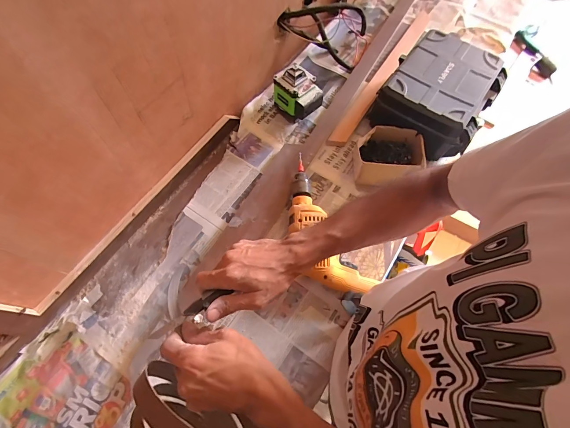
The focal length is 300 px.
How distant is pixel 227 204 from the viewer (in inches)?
27.05

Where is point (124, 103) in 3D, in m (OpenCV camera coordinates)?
(-0.259, -0.179, 0.485)

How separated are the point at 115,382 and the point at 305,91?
704mm

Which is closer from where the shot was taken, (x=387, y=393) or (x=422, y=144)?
(x=387, y=393)

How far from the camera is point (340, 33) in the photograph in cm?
83.4

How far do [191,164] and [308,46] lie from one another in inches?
19.62

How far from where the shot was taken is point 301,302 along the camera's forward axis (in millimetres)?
596

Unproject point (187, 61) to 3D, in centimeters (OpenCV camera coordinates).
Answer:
(-18.1, -28.2, 55.5)

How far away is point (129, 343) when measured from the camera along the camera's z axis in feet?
1.840

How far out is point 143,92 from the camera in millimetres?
506

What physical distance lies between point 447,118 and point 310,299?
469 millimetres

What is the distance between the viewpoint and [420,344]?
26.8cm

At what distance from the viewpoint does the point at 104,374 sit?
54.1cm

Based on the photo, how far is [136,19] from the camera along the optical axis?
43.0 centimetres

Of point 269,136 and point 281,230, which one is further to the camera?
point 269,136

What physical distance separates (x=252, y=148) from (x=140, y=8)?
1.216ft

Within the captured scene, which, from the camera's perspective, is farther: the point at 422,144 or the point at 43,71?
the point at 422,144

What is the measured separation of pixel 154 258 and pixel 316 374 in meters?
0.396

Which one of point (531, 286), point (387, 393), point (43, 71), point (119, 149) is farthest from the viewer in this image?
point (119, 149)

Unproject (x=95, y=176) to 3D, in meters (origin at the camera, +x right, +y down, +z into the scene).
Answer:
(-0.325, -0.064, 0.514)

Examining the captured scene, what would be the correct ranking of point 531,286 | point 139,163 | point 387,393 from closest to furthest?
point 531,286 → point 387,393 → point 139,163

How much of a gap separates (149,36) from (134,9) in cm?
4.2

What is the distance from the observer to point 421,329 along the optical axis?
28.7cm
